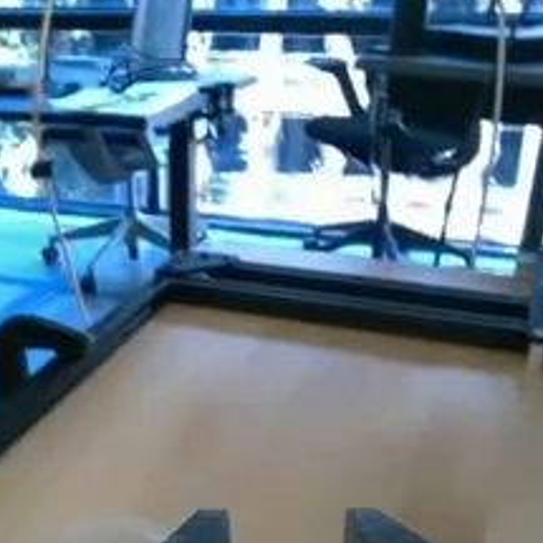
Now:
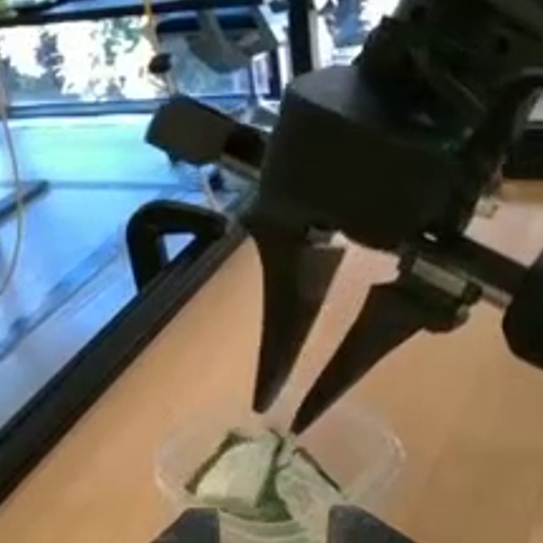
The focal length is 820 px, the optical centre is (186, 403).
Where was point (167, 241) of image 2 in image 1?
[29, 355]
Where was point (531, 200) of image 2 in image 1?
[373, 352]
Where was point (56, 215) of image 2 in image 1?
out of view
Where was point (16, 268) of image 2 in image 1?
out of view
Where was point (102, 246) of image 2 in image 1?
out of view
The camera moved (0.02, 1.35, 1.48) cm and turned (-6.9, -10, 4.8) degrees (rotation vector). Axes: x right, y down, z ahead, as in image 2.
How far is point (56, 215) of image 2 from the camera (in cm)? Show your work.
Same point in image 1: out of view, so can't triangulate
Depth by eye ~ 296.7 cm
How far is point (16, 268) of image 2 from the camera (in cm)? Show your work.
Same point in image 1: out of view, so can't triangulate
Depth by eye ~ 266.9 cm
